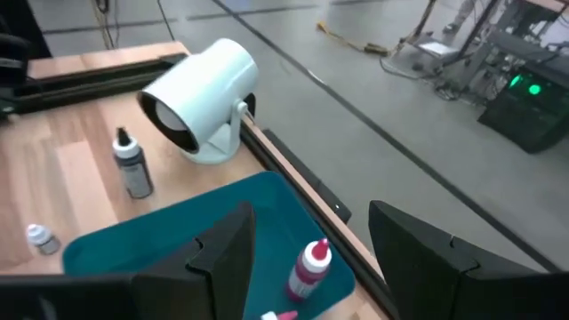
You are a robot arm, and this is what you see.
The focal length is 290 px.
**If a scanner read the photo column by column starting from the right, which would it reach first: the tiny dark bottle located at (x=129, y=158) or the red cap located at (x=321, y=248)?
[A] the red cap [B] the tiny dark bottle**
A

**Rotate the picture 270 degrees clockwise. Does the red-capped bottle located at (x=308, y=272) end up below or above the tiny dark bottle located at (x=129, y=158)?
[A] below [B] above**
B

